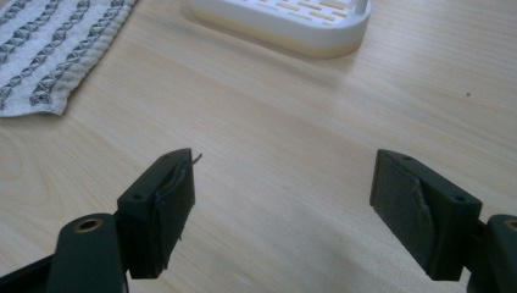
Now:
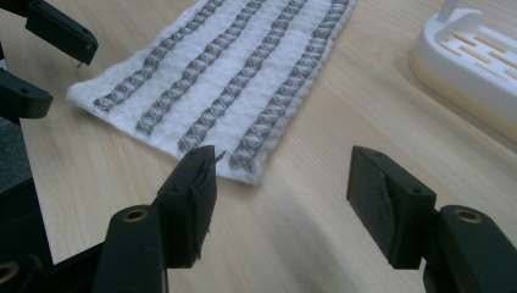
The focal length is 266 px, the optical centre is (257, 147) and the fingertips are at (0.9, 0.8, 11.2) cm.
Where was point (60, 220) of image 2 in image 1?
out of view
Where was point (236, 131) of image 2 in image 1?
[35, 81]
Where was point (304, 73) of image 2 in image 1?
[98, 31]
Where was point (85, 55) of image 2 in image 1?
out of view
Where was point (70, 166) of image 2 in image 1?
out of view
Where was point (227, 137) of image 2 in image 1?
[28, 87]
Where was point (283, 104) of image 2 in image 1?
[79, 55]
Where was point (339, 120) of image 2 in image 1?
[132, 57]
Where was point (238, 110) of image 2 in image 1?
[41, 68]
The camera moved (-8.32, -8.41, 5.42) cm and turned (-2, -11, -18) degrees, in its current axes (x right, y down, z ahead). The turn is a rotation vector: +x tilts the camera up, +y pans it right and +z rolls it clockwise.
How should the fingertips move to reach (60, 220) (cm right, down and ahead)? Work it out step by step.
Match in image 1: out of view, so can't triangulate
Estimated depth ≈ 14.2 cm
Right of the camera ≈ -10.7 cm
Down from the camera ≈ 3.9 cm
Offset = (right, down, depth) - fingertips = (-10.7, 3.9, 14.2) - (0.9, 0.8, 11.2) = (-11.6, 3.1, 3.0) cm
Between the fingers? no
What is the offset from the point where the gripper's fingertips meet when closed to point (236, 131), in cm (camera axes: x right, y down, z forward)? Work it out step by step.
Match in image 1: (35, 81)
Lens distortion: small
Without the rotation = (35, 81) rotated by (2, 11, 18) degrees = (136, 28)
Disparity in y = 28 - 131 = -103 px
Pixels from centre = 28 - 147 = -119 px
Depth = (focal length * move down - pixels from centre * move ahead) / disparity = (266 * (-8.41) - (-119) * 5.42) / (-103) = (-2237.06 - (-644.98)) / (-103) = -1592.08 / (-103) = 15.5 cm
Right of the camera = (x - centre x) * depth / focal length = (236 - 257) * 15.5 / 266 = -1.2 cm
Down from the camera = (y - centre y) * depth / focal length = (131 - 147) * 15.5 / 266 = -0.9 cm
Offset = (right, down, depth) - fingertips = (-1.2, -0.9, 15.5) - (0.9, 0.8, 11.2) = (-2.1, -1.7, 4.3) cm
Between the fingers? no
